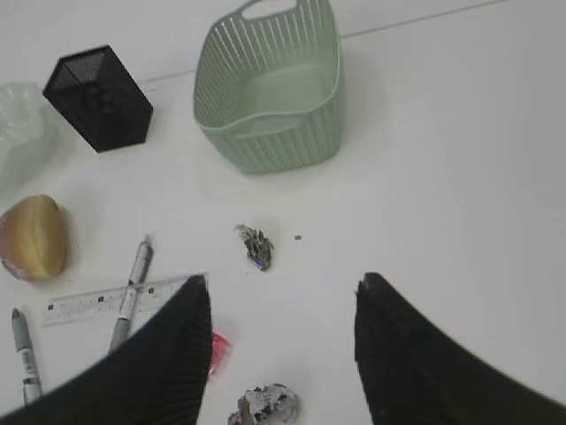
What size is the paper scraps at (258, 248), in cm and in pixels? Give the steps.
Actual size ≈ 4.4 cm
Opposite edges: (250, 227), (267, 269)
Apparent size = √((267 − 250)² + (269 − 227)²) = 45 px
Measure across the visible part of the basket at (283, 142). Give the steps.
Actual size ≈ 15.5 cm
Opposite edges: (195, 87), (343, 87)
Apparent size = 343 − 195 = 148 px
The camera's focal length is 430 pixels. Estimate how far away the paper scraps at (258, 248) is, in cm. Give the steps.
Depth = focal length × actual size / apparent size = 430 × 4.4 / 45 = 42.0 cm
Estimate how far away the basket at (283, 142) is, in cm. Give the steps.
Depth = focal length × actual size / apparent size = 430 × 15.5 / 148 = 45.0 cm
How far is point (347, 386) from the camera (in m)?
0.337
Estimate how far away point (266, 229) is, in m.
0.440
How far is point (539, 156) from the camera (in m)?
0.406
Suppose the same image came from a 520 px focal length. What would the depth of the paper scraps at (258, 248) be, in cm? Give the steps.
Depth = focal length × actual size / apparent size = 520 × 4.4 / 45 = 50.8 cm
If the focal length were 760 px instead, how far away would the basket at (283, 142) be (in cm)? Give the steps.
Depth = focal length × actual size / apparent size = 760 × 15.5 / 148 = 79.6 cm
